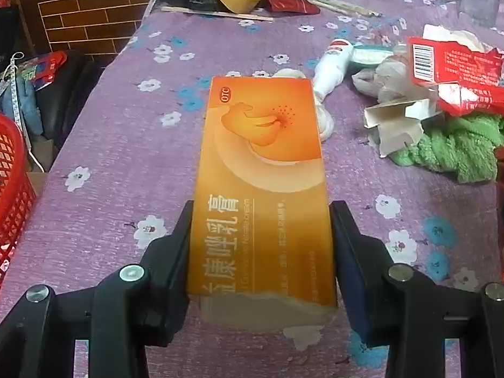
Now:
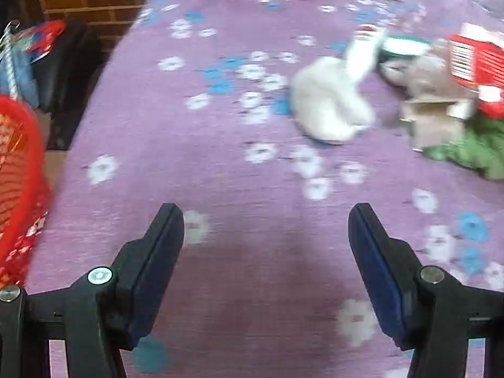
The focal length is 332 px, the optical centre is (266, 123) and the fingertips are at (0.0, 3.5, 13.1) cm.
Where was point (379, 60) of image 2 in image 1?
[348, 72]
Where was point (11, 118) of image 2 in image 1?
[5, 135]
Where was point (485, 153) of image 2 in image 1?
[453, 155]
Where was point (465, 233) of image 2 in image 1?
[431, 238]
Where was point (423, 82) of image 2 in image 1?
[388, 89]
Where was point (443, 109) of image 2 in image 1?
[403, 111]
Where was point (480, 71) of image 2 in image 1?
[444, 72]
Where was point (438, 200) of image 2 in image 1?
[402, 205]
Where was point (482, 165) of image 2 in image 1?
[450, 167]
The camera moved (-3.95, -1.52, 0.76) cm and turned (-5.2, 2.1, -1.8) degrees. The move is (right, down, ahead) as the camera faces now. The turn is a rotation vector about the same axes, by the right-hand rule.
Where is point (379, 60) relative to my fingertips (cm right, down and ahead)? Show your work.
In image 1: (348, 72)
Lens distortion: too large to triangulate
Depth by eye ≈ 31.5 cm
Right of the camera ≈ 11.3 cm
Down from the camera ≈ -6.3 cm
Offset = (right, down, depth) − fingertips = (11.3, -6.3, 31.5) − (0.0, 3.5, 13.1) = (11.3, -9.8, 18.4) cm
Would closing now pinch that exact spot? no
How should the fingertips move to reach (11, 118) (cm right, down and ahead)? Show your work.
In image 1: (5, 135)
Lens distortion: too large to triangulate
Depth by eye ≈ 21.8 cm
Right of the camera ≈ -21.5 cm
Down from the camera ≈ -0.5 cm
Offset = (right, down, depth) − fingertips = (-21.5, -0.5, 21.8) − (0.0, 3.5, 13.1) = (-21.5, -4.0, 8.7) cm
Would closing now pinch that exact spot? no
